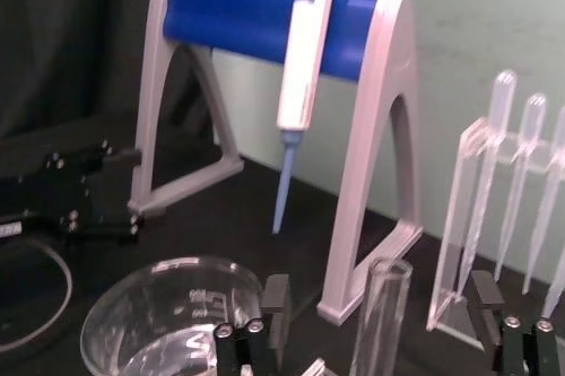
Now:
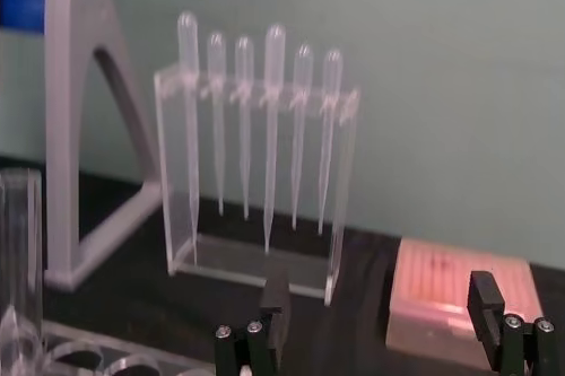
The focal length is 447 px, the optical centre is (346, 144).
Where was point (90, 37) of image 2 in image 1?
[395, 86]
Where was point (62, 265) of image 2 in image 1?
[336, 302]
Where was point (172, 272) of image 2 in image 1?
[429, 328]
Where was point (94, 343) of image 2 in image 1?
out of view
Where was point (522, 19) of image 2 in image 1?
out of view
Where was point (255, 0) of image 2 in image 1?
[514, 35]
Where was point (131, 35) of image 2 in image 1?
hidden
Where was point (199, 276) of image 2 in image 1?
[461, 342]
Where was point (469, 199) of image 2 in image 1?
out of view
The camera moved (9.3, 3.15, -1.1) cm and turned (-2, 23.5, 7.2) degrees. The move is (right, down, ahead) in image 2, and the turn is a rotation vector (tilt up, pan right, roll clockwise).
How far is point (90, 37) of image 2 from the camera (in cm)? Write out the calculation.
Same point in image 1: (395, 86)
Lens distortion: small
Corrected for the turn = (395, 86) rotated by (2, -23.5, -7.2) degrees = (198, 73)
Parallax in x = 198 - 90 = 108 px
Pixels from centre = 198 - 346 = -148 px
Depth = (focal length * move right - pixels from centre * move ahead) / parallax = (447 * 9.3 - (-148) * (-1.1)) / 108 = (4157.1 - 162.8) / 108 = 3994.3 / 108 = 37.0 cm
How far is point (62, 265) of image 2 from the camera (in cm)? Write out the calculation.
Same point in image 1: (336, 302)
Lens distortion: small
Corrected for the turn = (336, 302) rotated by (2, -23.5, -7.2) degrees = (163, 310)
Parallax in x = 163 - 62 = 101 px
Pixels from centre = 163 - 346 = -183 px
Depth = (focal length * move right - pixels from centre * move ahead) / parallax = (447 * 9.3 - (-183) * (-1.1)) / 101 = (4157.1 - 201.3) / 101 = 3955.8 / 101 = 39.2 cm
